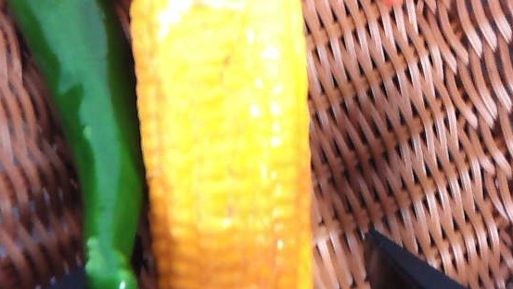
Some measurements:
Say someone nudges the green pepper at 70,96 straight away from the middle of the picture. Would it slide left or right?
left

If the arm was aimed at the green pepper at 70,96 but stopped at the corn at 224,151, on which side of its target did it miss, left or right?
right

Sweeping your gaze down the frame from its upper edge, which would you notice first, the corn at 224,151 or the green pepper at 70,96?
the green pepper

